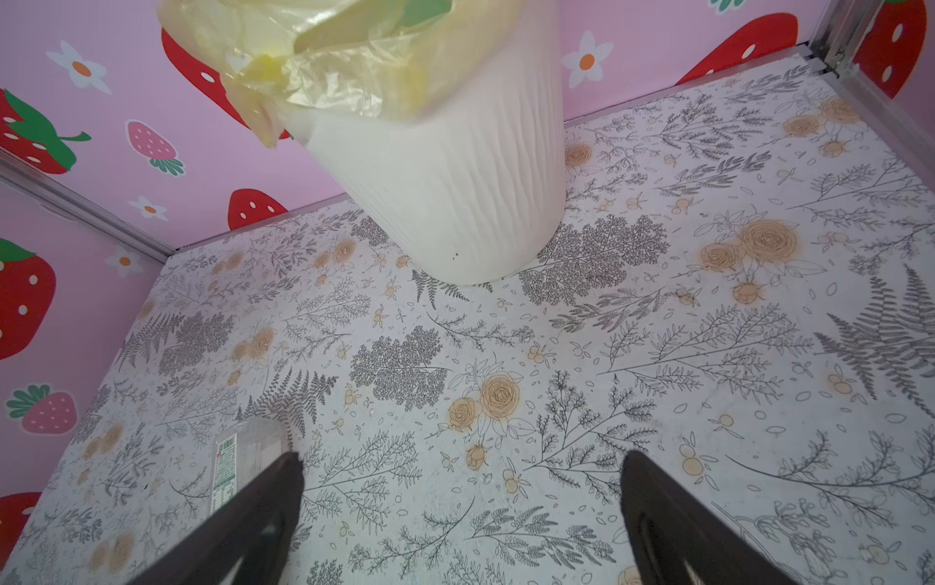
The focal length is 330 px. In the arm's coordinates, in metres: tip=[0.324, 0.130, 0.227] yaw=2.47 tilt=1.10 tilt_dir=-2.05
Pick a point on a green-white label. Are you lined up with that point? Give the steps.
Green-white label: at (225, 458)
Going straight down, the gripper lands at: (555, 503)
Gap right in the picture: about -0.310 m
Gap up in the picture: about 0.040 m
Picture right, in the arm's axes = (cos(yaw), sin(yaw)) = (cos(2.47), sin(2.47)) = (-0.783, 0.622)
Picture up, in the arm's axes = (-sin(yaw), cos(yaw)) = (-0.622, -0.783)
Move = gap right * picture right + gap up * picture up = -0.310 * (-0.783, 0.622) + 0.040 * (-0.622, -0.783) = (0.218, -0.224) m
Target = tip + move = (0.324, 0.130) + (0.218, -0.224) = (0.542, -0.094) m
Length of the move = sqrt(0.218^2 + (-0.224)^2) = 0.313 m
Lined up (within 0.02 m)? 0.313 >= 0.02, so no
